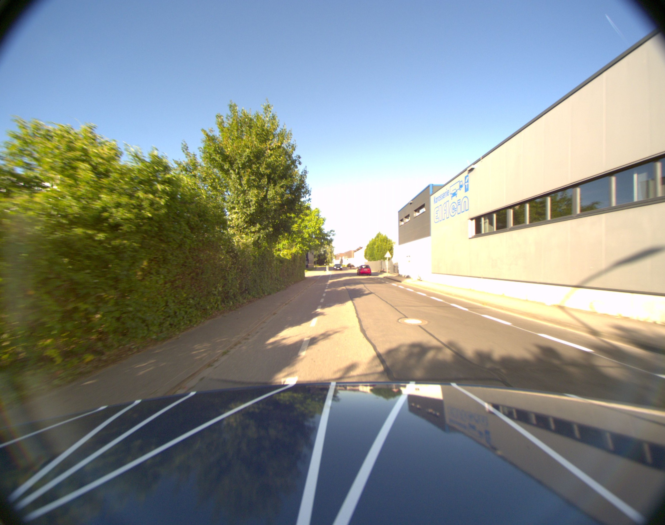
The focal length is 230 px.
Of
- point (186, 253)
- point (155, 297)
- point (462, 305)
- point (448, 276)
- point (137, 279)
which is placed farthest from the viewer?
point (448, 276)

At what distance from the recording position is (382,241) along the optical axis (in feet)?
148

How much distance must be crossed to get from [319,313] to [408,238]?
19.9 metres

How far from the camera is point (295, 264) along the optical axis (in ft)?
67.7

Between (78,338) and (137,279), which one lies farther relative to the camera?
(137,279)

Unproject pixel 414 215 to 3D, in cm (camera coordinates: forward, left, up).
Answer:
(2380, -820, 504)

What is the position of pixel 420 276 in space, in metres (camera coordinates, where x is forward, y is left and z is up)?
(22.06, -8.21, -1.11)

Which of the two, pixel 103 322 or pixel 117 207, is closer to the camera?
pixel 117 207

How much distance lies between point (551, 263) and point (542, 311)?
1.82 metres

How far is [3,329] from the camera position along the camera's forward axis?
9.01 feet

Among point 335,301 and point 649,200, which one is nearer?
point 649,200

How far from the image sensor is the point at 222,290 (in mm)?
8012

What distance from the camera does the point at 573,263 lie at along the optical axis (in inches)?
308

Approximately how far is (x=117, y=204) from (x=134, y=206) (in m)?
0.25

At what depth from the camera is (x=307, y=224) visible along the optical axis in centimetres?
2109

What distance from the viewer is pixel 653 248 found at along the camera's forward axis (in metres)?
5.83

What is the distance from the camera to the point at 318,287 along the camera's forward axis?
1796cm

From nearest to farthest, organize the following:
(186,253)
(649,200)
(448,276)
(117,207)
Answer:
1. (117,207)
2. (186,253)
3. (649,200)
4. (448,276)

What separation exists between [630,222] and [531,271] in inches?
138

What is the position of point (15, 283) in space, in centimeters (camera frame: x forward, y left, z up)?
(275, 375, -21)

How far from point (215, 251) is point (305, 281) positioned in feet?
52.3

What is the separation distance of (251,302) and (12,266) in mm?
7673

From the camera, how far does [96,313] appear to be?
3.93 meters
